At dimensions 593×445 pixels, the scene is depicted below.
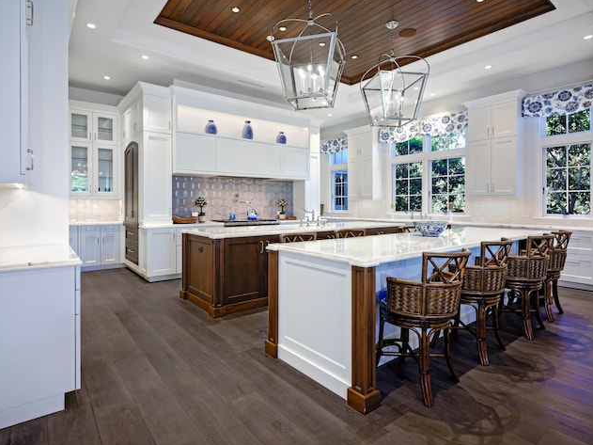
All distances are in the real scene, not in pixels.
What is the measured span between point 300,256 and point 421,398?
117 cm

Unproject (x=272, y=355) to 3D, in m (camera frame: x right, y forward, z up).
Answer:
(-0.19, 2.74, -1.03)

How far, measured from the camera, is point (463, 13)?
4.19 meters

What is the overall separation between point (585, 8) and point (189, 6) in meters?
4.44

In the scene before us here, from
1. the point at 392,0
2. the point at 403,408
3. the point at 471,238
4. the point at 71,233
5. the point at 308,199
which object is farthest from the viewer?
the point at 308,199

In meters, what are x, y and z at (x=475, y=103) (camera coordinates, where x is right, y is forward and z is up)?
(3.04, 5.98, 2.02)

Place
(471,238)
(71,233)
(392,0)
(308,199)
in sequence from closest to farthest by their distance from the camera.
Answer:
(471,238) → (392,0) → (71,233) → (308,199)

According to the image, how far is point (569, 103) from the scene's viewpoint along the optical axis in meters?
5.11

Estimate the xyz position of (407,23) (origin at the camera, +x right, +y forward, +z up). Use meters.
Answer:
(1.40, 4.47, 2.50)

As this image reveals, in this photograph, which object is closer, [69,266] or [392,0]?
[69,266]

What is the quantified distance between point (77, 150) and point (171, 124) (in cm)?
188

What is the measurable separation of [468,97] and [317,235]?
418 centimetres

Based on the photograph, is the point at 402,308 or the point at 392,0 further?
the point at 392,0

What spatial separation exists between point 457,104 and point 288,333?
5.79 metres

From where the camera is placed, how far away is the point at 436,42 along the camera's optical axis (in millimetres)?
5018

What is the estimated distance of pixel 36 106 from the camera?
7.85ft

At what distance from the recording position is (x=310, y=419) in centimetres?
194

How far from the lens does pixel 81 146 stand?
20.1 ft

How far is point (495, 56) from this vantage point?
5.01 m

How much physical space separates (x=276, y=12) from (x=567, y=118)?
4603 mm

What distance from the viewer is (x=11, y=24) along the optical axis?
1.89 meters

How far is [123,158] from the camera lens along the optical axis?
21.2ft

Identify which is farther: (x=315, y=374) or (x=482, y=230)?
(x=482, y=230)
